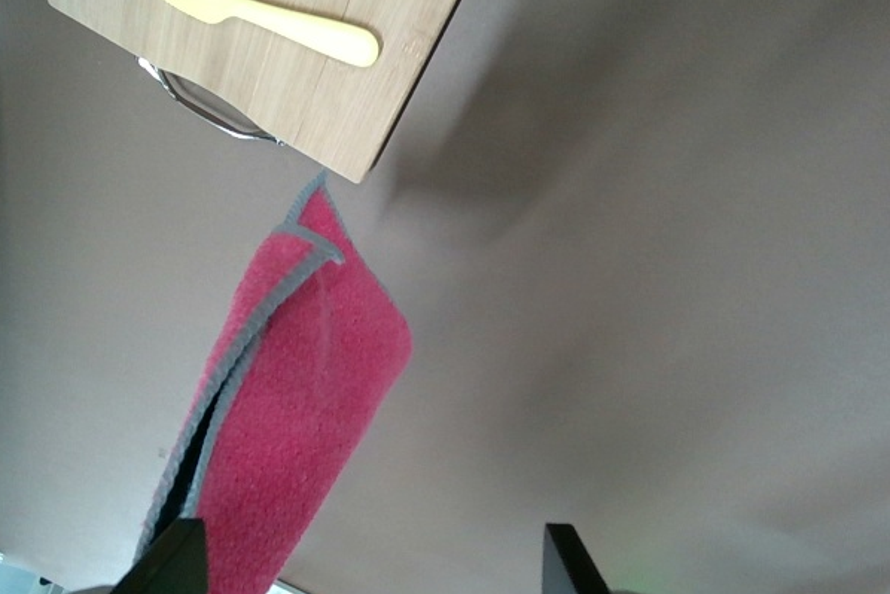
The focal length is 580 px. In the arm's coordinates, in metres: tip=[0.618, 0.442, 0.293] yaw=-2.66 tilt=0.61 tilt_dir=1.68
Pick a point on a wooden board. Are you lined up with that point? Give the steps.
Wooden board: pixel (332, 109)
Going straight down, the gripper lands at: (504, 146)
Error right in the picture ≈ -0.115 m
Error up in the picture ≈ 0.020 m
Picture right, in the arm's axes = (cos(yaw), sin(yaw)) = (cos(-2.66), sin(-2.66)) = (-0.886, -0.463)
Picture up, in the arm's axes = (-sin(yaw), cos(yaw)) = (0.463, -0.886)
Move = error right × picture right + error up × picture up = -0.115 × (-0.886, -0.463) + 0.020 × (0.463, -0.886) = (0.111, 0.036) m
Target = tip + move = (0.618, 0.442) + (0.111, 0.036) = (0.729, 0.478) m
Distance to move = √(0.111² + 0.036²) = 0.117 m
Lined up (within 0.02 m)? 0.117 ≥ 0.02, so no
